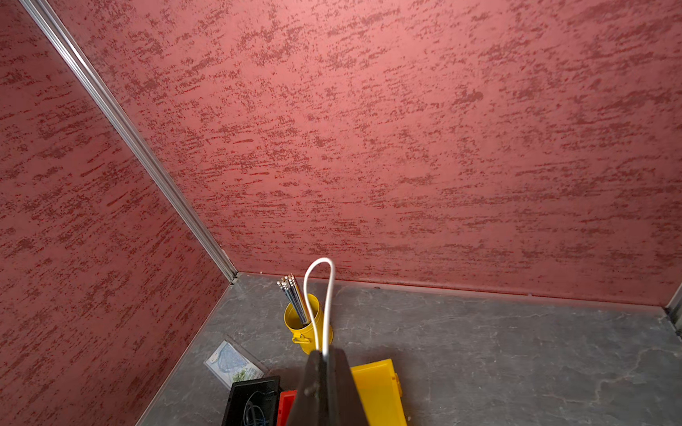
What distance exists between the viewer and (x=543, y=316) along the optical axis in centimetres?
60.5

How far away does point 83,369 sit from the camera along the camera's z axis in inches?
23.69

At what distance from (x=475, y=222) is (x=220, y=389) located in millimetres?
735

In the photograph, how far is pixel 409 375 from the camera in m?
0.585

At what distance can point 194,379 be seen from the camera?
0.708 m

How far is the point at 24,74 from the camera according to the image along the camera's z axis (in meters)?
0.526

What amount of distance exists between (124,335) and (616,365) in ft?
3.656

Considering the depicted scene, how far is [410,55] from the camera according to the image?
42.6 centimetres

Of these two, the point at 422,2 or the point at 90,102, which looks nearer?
the point at 422,2

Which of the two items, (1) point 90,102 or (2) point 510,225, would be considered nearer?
(2) point 510,225

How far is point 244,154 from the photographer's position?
0.644 meters

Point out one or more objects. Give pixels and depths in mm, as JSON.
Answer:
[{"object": "black bin", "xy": [253, 391], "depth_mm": 592}]

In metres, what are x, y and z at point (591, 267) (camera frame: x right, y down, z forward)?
(0.513, 0.106, 0.579)

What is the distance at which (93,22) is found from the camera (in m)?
0.543

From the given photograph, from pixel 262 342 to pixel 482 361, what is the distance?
549mm

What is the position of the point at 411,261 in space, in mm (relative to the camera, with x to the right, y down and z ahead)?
(185, 120, 715)

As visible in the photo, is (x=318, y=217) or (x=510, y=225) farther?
(x=318, y=217)

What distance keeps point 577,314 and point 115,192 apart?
1.148 metres
